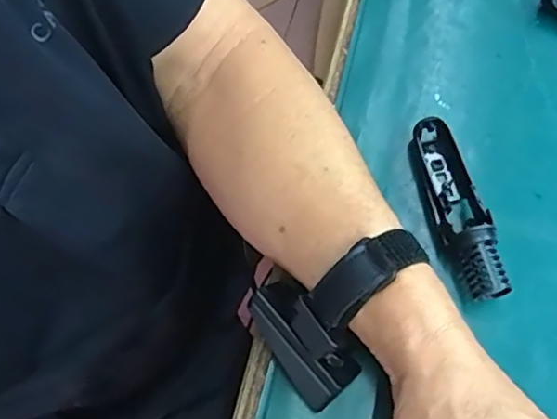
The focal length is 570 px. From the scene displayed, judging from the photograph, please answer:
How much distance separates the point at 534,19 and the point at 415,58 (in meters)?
0.10

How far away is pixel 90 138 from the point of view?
0.907ft

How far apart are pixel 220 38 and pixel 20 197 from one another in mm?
133

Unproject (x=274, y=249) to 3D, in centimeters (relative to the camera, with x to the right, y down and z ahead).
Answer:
(-0.2, 2.2, 32.6)

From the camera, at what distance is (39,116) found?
0.25m

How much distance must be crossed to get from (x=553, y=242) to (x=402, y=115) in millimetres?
134

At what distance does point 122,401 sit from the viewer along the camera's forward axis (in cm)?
47.1

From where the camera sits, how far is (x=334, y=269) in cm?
29.2

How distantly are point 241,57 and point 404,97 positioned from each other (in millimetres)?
140

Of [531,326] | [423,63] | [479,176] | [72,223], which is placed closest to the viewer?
[72,223]

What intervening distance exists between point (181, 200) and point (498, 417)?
22.0cm

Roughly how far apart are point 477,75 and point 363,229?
0.19 meters

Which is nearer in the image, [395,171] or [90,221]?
[90,221]

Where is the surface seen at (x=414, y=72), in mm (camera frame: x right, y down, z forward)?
(101, -101, 409)

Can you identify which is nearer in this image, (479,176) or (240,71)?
(240,71)

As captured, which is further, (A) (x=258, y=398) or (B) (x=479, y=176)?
(B) (x=479, y=176)

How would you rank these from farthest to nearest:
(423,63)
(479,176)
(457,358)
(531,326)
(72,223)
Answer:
(423,63) > (479,176) > (531,326) > (72,223) > (457,358)

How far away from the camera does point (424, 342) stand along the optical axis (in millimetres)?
266

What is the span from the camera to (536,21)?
0.42 m

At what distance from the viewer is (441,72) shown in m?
0.41

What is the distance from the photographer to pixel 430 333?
267 mm

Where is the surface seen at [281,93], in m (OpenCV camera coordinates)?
(0.002, -0.066, 0.318)

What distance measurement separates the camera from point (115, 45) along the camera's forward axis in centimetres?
28.6
